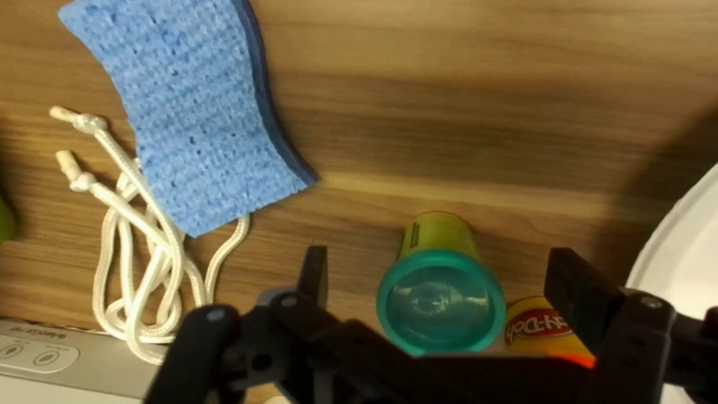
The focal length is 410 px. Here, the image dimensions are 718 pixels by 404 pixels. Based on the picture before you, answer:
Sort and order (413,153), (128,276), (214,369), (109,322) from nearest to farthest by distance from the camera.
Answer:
(214,369), (413,153), (128,276), (109,322)

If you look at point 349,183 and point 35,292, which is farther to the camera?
point 35,292

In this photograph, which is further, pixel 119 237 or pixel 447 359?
pixel 119 237

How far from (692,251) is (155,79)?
0.247m

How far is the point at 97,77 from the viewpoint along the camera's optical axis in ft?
0.667

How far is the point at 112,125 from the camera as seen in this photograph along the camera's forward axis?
213mm

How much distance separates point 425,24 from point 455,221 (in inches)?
3.49

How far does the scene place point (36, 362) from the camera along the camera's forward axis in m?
0.254

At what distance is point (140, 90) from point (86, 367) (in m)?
0.182

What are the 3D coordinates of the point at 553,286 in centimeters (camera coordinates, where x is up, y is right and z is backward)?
(-3.0, 7.2, -15.3)

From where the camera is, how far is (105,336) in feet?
0.899

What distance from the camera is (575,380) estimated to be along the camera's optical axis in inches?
3.44

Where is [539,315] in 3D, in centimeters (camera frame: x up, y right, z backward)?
(-5.4, 8.8, -20.3)

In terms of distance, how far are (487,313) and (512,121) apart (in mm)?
83

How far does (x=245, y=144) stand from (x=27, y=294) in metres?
0.216

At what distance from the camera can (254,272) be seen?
0.238 meters

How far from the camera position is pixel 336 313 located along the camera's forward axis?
0.241 m

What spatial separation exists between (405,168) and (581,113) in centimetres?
7.9

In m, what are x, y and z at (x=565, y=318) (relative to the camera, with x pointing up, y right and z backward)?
(-0.040, 0.072, -0.145)

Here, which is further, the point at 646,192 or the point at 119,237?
the point at 119,237

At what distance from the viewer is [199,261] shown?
24.0 centimetres

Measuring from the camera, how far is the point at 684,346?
4.36 inches

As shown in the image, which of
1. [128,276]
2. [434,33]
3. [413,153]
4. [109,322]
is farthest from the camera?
[109,322]
